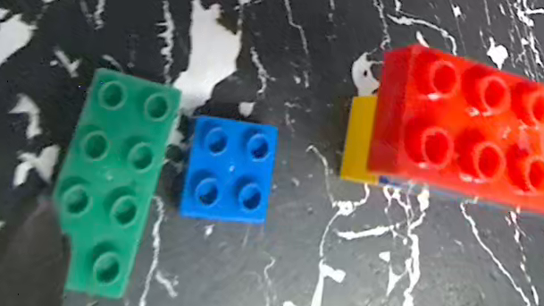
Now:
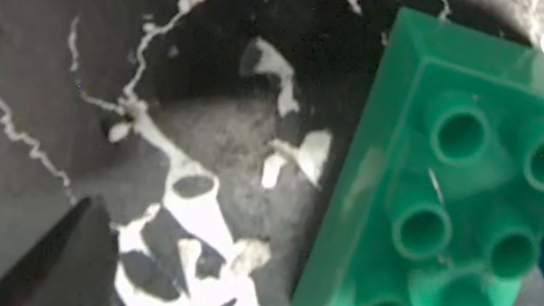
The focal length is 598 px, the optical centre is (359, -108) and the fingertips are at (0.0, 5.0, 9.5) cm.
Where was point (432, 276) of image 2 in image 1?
[102, 171]
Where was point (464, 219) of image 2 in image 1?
[120, 147]
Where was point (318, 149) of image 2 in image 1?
[50, 157]
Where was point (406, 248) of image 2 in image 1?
[87, 156]
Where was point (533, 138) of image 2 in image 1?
[148, 96]
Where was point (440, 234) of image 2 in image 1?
[105, 147]
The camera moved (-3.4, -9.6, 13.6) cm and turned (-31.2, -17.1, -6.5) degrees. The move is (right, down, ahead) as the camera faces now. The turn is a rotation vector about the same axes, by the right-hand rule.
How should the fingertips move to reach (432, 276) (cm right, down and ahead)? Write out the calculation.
Match in image 1: (102, 171)
Lens distortion: small
Corrected for the turn = (102, 171) rotated by (31.2, 17.1, 6.5) degrees = (301, -198)
Parallax in y = -198 - 276 = -474 px
Pixels from centre = -198 - (-108) = -90 px
Depth = (focal length * move down - pixels from centre * move ahead) / parallax = (598 * (-9.6) - (-90) * 13.6) / (-474) = (-5740.8 - (-1224)) / (-474) = -4516.8 / (-474) = 9.5 cm
Right of the camera ≈ 1.2 cm
Down from the camera ≈ 5.7 cm
From the fingertips = (right, down, depth) - fingertips = (1.2, 5.7, 9.5) - (0.0, 5.0, 9.5) = (1.2, 0.7, 0.0) cm
Between the fingers? yes
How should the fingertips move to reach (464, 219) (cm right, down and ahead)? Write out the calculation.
Match in image 1: (120, 147)
Lens distortion: small
Corrected for the turn = (120, 147) rotated by (31.2, 17.1, 6.5) degrees = (315, -215)
Parallax in y = -215 - 219 = -434 px
Pixels from centre = -215 - (-108) = -107 px
Depth = (focal length * move down - pixels from centre * move ahead) / parallax = (598 * (-9.6) - (-107) * 13.6) / (-434) = (-5740.8 - (-1455.2)) / (-434) = -4285.6 / (-434) = 9.9 cm
Right of the camera ≈ 1.7 cm
Down from the camera ≈ 5.1 cm
From the fingertips = (right, down, depth) - fingertips = (1.7, 5.1, 9.9) - (0.0, 5.0, 9.5) = (1.7, 0.1, 0.4) cm
Between the fingers? yes
